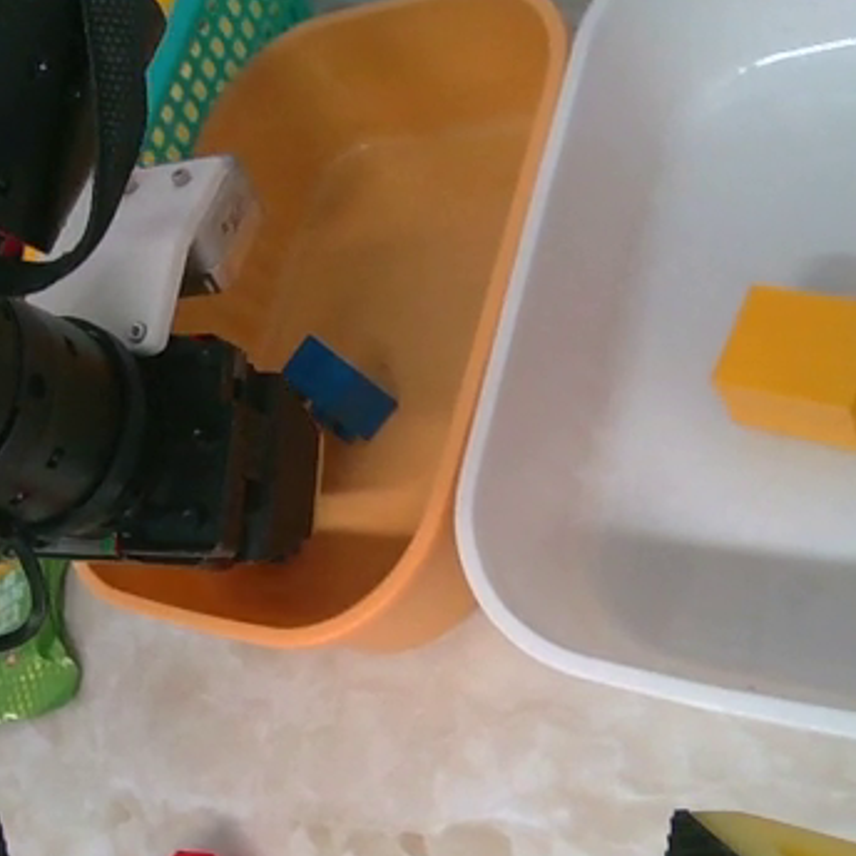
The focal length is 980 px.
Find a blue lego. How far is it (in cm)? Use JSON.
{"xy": [347, 404], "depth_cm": 36.2}
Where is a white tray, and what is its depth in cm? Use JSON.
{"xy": [844, 88], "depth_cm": 31.8}
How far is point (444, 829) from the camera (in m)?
0.31
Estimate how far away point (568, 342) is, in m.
0.31
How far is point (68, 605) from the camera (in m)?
0.45
